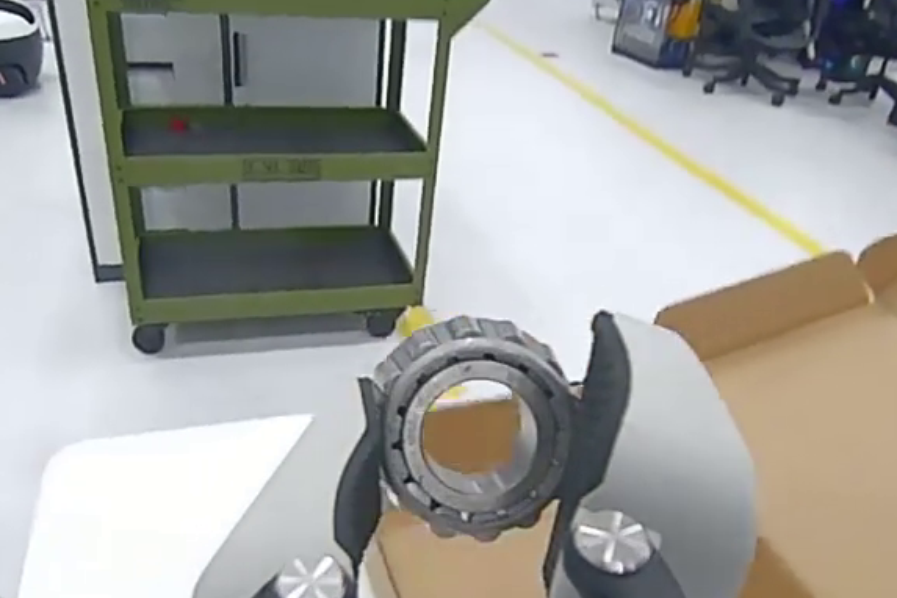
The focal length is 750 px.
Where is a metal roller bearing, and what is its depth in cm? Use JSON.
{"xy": [457, 351], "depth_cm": 12.4}
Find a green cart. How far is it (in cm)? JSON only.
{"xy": [235, 271], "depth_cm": 169.1}
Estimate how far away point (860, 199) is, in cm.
265.1
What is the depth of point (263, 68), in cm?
166.2
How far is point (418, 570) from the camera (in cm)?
48.0
